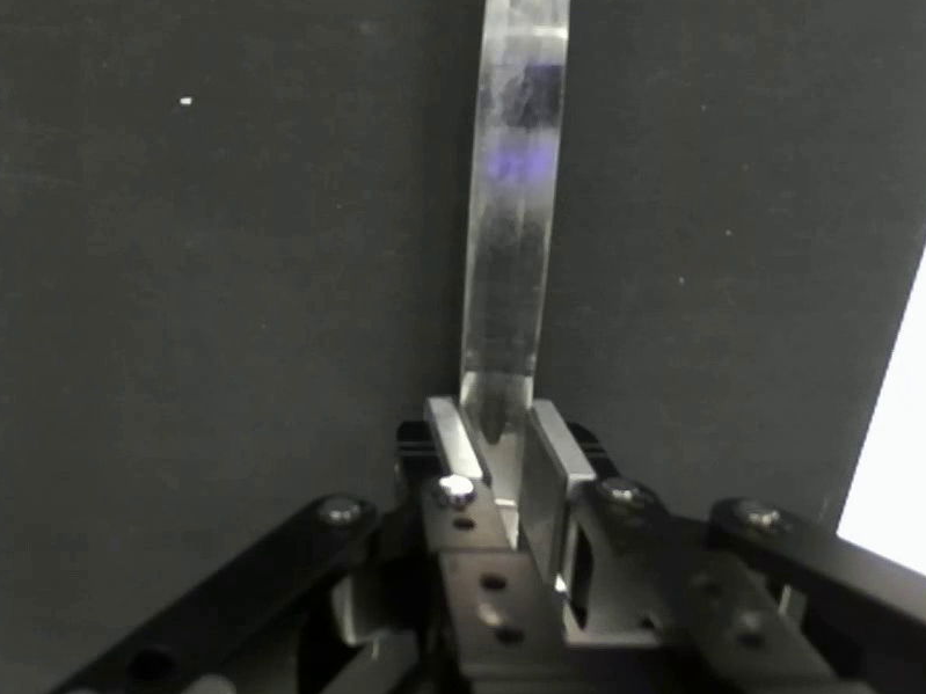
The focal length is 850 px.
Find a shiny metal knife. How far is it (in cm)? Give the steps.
Position in the image: (512, 241)
Endpoints: (468, 233), (550, 239)
Size in pixels = √((550 − 468)² + (239 − 233)²) = 82 px
Real size ≈ 1.5 cm
Depth = focal length × real size / size in pixels = 850 × 1.5 / 82 = 15.5 cm
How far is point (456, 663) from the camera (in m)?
0.090
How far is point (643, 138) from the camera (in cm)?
17.2
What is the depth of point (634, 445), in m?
0.192
